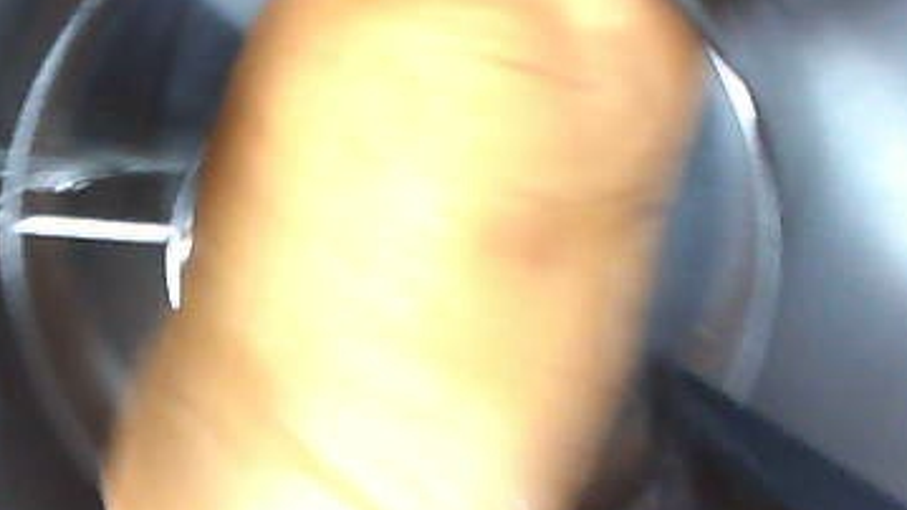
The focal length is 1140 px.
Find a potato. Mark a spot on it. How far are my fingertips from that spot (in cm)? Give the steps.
Where the fingertips would meet: pixel (328, 405), depth ~ 12.3 cm
Potato: pixel (413, 304), depth ~ 11.8 cm
Forward = object depth - fingertip depth = 11.8 - 12.3 = -0.5 cm
Right of the fingertips ~ 0.9 cm
Down from the fingertips ~ -1.2 cm
Straight-line distance = sqrt(forward**2 + right**2 + down**2) = sqrt((-0.5)**2 + 0.9**2 + (-1.2)**2) = 1.6 cm
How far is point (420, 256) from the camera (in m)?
0.12
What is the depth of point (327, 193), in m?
0.12
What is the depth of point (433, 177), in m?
0.12
